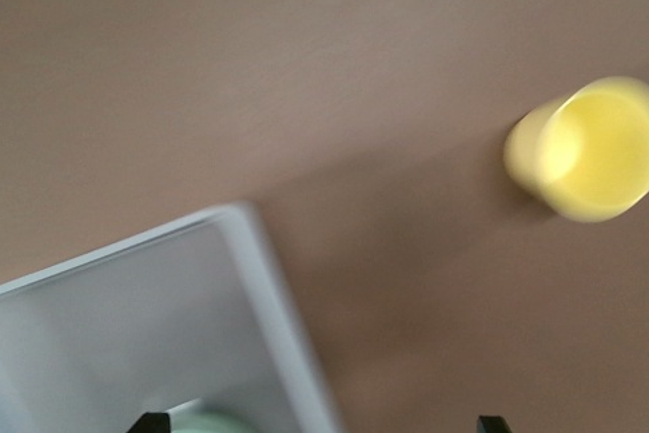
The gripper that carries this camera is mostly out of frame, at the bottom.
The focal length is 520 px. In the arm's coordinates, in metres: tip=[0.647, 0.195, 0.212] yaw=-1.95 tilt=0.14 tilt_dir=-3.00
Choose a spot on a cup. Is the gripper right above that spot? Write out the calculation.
Cup: at (588, 151)
Going straight down, the gripper lands at: (323, 249)
Gap right in the picture ≈ 0.193 m
Gap up in the picture ≈ 0.068 m
Picture right, in the arm's axes = (cos(yaw), sin(yaw)) = (cos(-1.95), sin(-1.95)) = (-0.370, -0.929)
Picture up, in the arm's axes = (-sin(yaw), cos(yaw)) = (0.929, -0.370)
Move = gap right × picture right + gap up × picture up = 0.193 × (-0.370, -0.929) + 0.068 × (0.929, -0.370) = (-0.008, -0.204) m
New position = tip + move = (0.647, 0.195) + (-0.008, -0.204) = (0.639, -0.009) m
Length of the move = √((-0.008)² + (-0.204)²) = 0.204 m
Lined up (within 0.02 m)? 0.204 ≥ 0.02, so no
